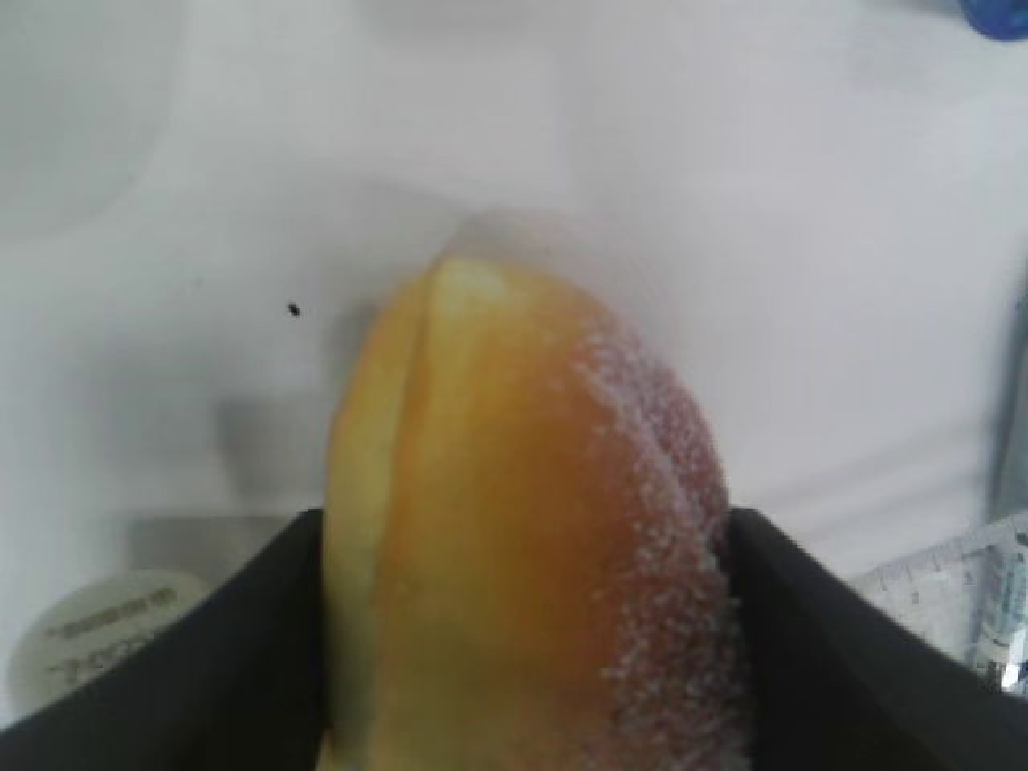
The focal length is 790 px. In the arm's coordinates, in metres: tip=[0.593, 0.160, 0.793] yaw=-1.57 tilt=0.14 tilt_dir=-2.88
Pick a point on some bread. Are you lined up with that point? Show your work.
Bread: at (529, 546)
Going straight down, the gripper lands at: (524, 462)
Error right in the picture: about -0.002 m
Error up in the picture: about 0.029 m, ignoring height (the point only appears below the landing spot because of the viewpoint)
Picture right, in the arm's axes = (cos(yaw), sin(yaw)) = (cos(-1.57), sin(-1.57)) = (0.001, -1.000)
Picture up, in the arm's axes = (-sin(yaw), cos(yaw)) = (1.000, 0.001)
Move = error right * picture right + error up * picture up = -0.002 * (0.001, -1.000) + 0.029 * (1.000, 0.001) = (0.029, 0.002) m
Target = tip + move = (0.593, 0.160) + (0.029, 0.002) = (0.622, 0.162) m
Distance to move = sqrt(0.029^2 + 0.002^2) = 0.029 m
Lined up (within 0.02 m)? 0.029 >= 0.02, so no
